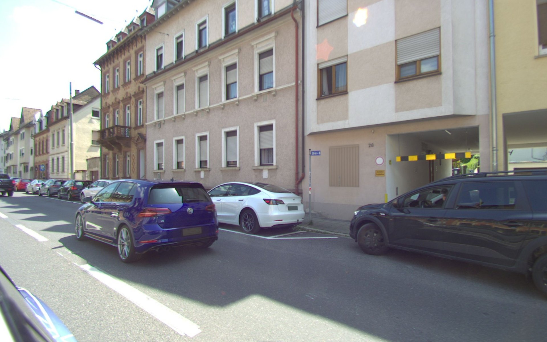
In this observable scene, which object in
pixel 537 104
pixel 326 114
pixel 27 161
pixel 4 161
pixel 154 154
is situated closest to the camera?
pixel 537 104

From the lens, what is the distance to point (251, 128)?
13.3 m

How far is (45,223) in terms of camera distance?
933cm

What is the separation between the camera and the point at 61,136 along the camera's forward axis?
34976mm

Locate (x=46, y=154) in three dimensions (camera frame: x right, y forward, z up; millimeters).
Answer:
(-30916, 39511, 2122)

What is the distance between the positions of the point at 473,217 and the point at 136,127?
21.8 m

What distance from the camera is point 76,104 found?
3501cm

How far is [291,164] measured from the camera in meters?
11.8

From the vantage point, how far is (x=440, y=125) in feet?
27.2

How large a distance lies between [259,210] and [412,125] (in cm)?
541

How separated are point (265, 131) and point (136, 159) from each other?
42.2 ft

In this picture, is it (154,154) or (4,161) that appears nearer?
(154,154)

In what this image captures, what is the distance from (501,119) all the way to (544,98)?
35.2 inches

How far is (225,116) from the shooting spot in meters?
14.6

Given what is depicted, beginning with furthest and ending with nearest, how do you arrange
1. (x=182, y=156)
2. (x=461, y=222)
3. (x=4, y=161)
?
1. (x=4, y=161)
2. (x=182, y=156)
3. (x=461, y=222)

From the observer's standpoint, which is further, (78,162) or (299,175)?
(78,162)

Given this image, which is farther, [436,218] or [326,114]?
[326,114]

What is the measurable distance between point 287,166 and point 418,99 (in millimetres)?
5462

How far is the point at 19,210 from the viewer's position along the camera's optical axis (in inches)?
515

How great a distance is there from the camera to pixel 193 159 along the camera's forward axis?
16.5m

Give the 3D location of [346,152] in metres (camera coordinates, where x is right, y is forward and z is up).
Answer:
(2.78, 10.30, 0.63)

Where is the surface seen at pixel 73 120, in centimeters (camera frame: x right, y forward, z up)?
(-2303, 3353, 572)

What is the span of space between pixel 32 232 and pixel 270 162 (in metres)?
8.47
